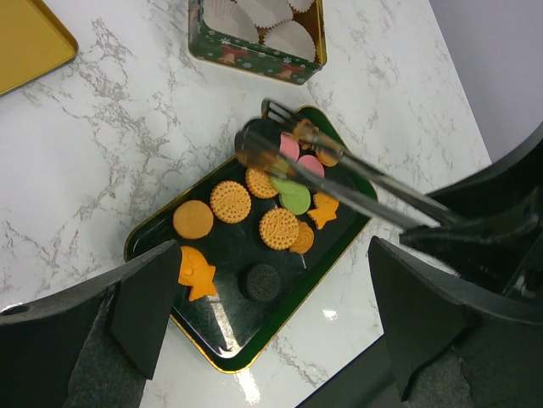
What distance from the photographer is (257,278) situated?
1.215 ft

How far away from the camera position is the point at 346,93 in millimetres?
520

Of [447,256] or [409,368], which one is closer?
[409,368]

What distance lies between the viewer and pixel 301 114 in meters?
0.449

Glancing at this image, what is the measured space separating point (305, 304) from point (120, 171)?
0.262 metres

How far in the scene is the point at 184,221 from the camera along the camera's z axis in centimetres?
34.5

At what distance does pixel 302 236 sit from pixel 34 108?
306 millimetres

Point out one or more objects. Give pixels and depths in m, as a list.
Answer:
- tray (213,352): 0.344 m

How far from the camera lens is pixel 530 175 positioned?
209 mm

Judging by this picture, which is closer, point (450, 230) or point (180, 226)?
point (450, 230)

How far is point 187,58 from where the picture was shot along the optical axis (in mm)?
395

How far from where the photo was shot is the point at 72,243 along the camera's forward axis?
30.4cm

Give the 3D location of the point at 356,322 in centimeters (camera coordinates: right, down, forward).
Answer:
(10.9, 15.8, 44.9)

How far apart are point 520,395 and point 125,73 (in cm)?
40.2

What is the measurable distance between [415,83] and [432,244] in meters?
0.470

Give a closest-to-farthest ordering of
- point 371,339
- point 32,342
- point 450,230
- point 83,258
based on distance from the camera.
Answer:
point 32,342, point 450,230, point 83,258, point 371,339

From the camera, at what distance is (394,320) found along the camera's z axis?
116 mm

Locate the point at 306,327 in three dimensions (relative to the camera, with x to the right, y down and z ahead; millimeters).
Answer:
(38, 151, 410)
